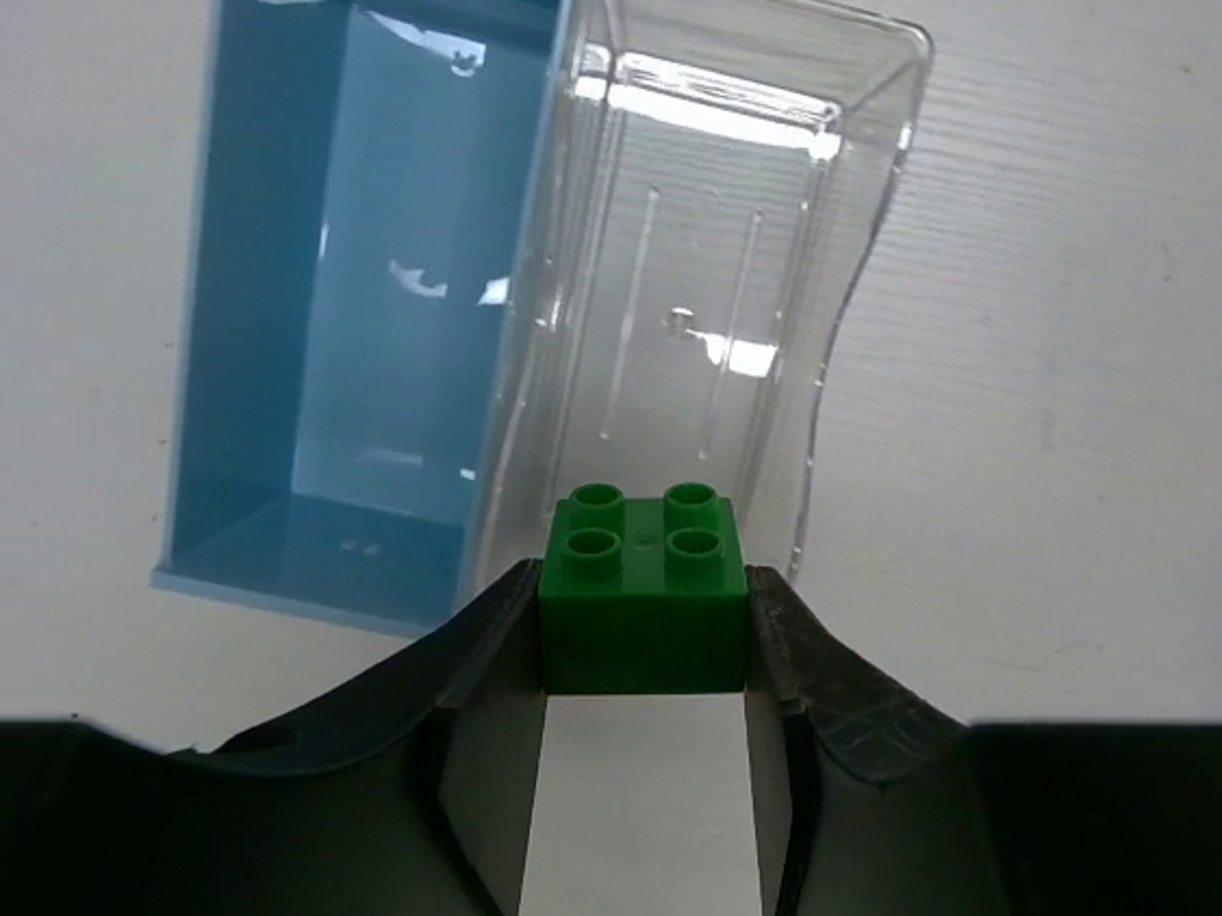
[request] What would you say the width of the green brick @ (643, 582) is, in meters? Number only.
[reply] 0.030
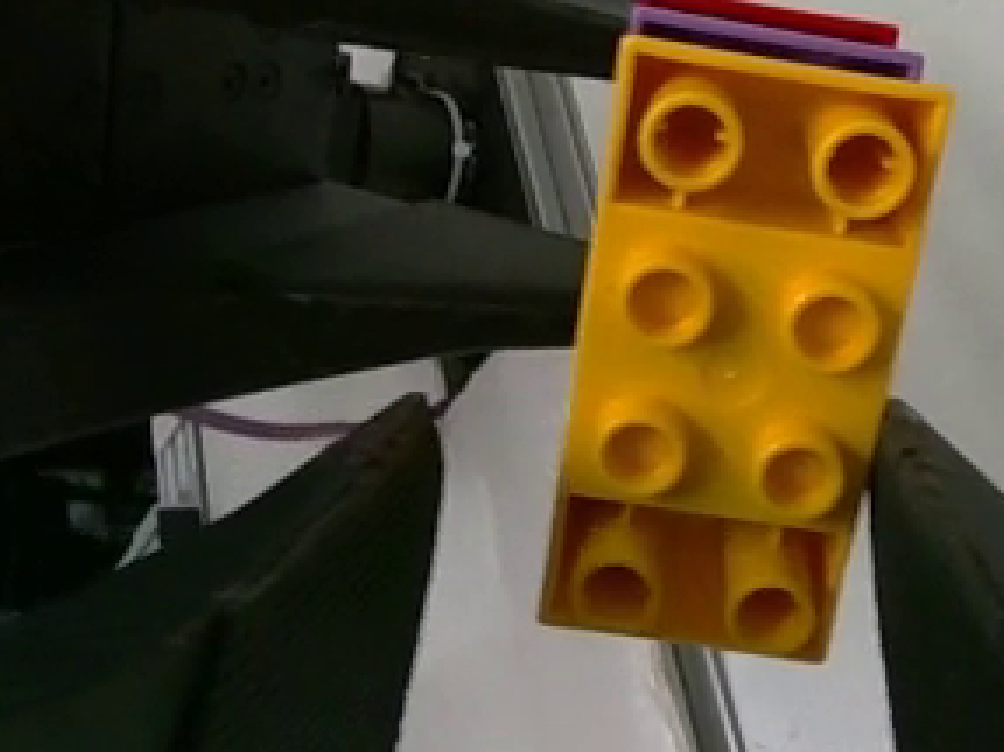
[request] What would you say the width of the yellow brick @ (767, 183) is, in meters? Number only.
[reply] 0.031
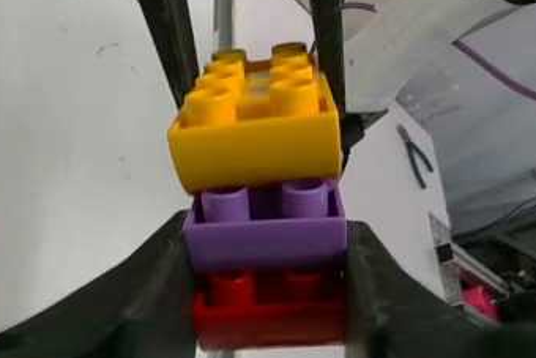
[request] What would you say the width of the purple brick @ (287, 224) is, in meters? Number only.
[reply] 0.016
